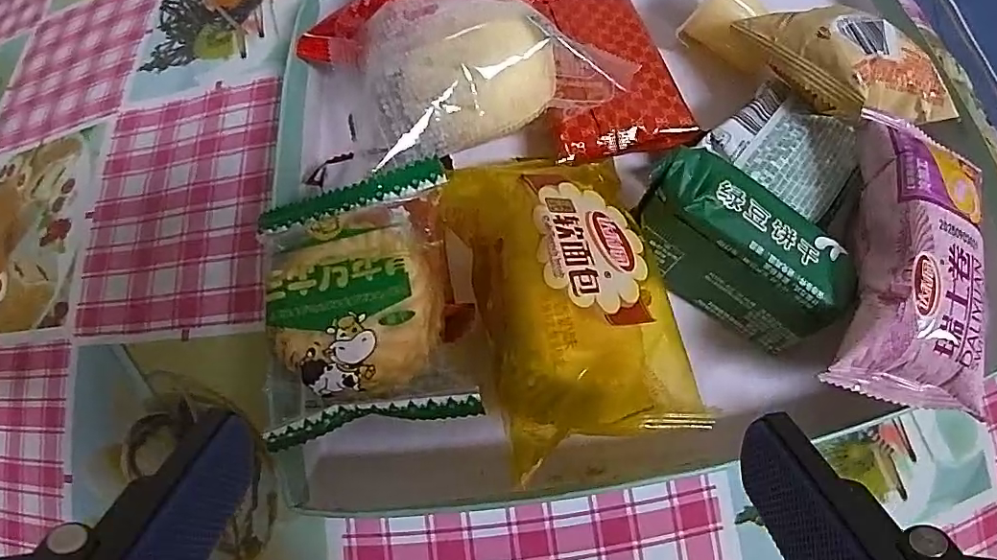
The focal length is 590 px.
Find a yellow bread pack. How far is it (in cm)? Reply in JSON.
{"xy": [581, 308], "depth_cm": 15.1}
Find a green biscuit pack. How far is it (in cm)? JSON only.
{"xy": [749, 250], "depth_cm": 16.0}
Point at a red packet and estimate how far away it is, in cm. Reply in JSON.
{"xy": [611, 75], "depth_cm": 19.4}
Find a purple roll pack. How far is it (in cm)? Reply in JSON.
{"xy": [919, 280], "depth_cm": 13.5}
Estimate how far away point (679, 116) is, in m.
0.210
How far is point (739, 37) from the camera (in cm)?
21.7
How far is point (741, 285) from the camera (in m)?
0.172
